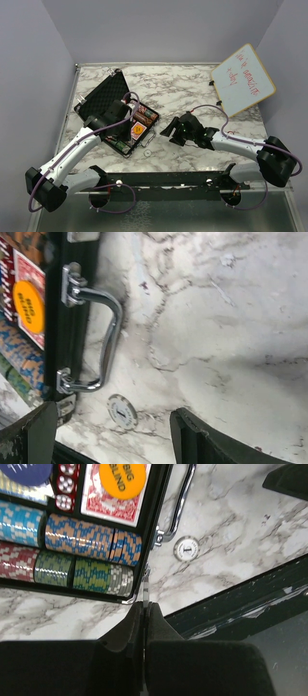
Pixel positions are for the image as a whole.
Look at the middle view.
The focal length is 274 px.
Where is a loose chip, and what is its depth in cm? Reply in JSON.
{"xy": [122, 412], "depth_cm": 27.0}
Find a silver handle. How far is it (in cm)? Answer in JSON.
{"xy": [110, 346], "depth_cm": 23.2}
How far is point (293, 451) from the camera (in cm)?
16.2
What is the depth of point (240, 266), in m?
0.141
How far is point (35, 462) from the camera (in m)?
0.113
